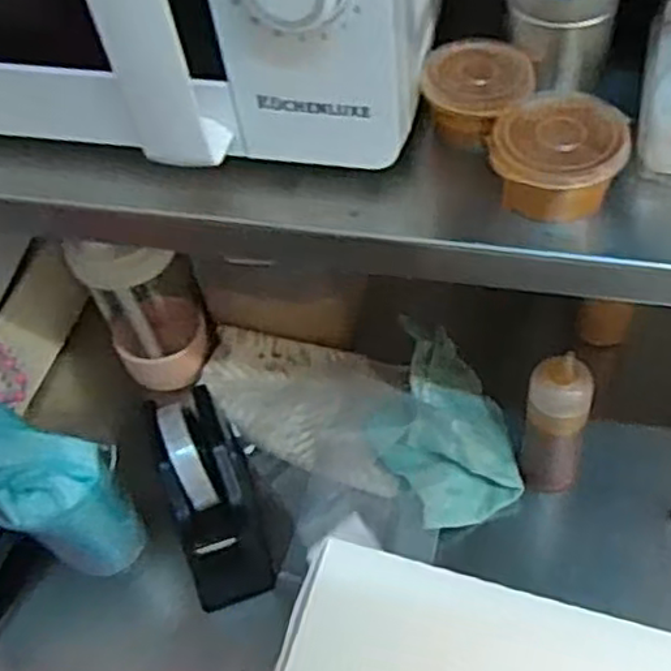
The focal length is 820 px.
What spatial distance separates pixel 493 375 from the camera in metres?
0.831

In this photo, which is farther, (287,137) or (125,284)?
(125,284)

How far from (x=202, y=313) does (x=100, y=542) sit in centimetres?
21.5

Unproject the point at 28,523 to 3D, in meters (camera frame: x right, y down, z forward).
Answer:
(-0.208, 0.129, 0.569)

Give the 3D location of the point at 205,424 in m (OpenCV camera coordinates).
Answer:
(-0.101, 0.071, 0.652)

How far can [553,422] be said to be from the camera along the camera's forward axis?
0.599 meters

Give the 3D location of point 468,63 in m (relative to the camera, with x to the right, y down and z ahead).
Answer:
(0.070, -0.140, 0.438)

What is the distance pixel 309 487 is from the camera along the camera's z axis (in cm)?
66.9

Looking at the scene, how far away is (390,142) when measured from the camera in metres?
0.412

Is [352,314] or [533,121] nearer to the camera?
[533,121]

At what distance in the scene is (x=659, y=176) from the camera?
1.358 ft

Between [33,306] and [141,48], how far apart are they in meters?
0.425

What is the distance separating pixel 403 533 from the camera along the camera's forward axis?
624 mm

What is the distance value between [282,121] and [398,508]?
33.3 centimetres

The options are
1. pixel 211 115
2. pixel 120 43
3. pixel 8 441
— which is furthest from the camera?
pixel 8 441

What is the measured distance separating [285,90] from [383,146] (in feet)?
0.171

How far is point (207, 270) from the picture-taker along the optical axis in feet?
2.301

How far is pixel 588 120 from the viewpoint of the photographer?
0.396 m

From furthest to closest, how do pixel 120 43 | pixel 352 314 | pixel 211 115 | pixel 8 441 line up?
pixel 352 314
pixel 8 441
pixel 211 115
pixel 120 43

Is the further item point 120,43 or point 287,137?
point 287,137

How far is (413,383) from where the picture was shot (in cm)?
66.1

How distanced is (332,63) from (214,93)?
0.060 m

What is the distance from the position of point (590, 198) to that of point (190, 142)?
193 mm
